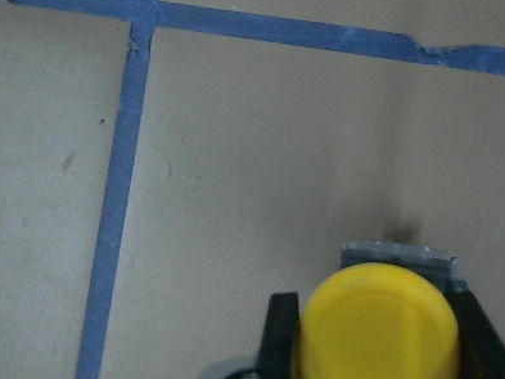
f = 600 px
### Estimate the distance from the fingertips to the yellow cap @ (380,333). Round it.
Close to 2 centimeters.

